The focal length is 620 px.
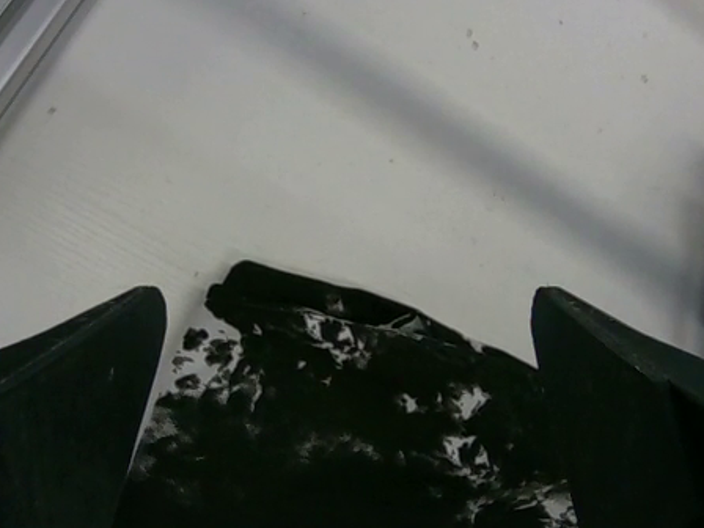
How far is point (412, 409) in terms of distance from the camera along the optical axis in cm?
36.5

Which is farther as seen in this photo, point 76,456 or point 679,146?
point 679,146

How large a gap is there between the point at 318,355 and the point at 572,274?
22.6 centimetres

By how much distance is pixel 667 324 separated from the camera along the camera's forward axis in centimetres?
49.1

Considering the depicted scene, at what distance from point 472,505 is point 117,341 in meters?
0.31

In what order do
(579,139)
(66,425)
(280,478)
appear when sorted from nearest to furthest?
(66,425), (280,478), (579,139)

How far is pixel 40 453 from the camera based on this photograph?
0.10 metres

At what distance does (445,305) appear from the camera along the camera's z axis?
43.0cm

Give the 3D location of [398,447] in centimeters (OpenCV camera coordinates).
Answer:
(2.7, 10.7, 36.6)

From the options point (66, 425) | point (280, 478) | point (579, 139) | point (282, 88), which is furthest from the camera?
point (579, 139)

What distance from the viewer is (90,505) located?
0.378ft

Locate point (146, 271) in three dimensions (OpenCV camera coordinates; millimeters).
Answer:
(-122, 4, 371)

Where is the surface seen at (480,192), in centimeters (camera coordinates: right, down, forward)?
(9.6, -5.4, 45.8)

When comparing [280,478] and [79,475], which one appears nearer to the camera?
[79,475]

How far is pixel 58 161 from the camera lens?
0.37m

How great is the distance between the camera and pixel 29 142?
0.36 meters

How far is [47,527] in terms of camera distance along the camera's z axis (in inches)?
3.97

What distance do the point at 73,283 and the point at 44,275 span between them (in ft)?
0.05

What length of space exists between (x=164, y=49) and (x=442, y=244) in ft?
0.76

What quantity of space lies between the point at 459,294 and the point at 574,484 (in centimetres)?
31.6

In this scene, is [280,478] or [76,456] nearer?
[76,456]

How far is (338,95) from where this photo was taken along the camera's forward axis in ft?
1.43

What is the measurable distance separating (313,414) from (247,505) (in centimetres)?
5.9
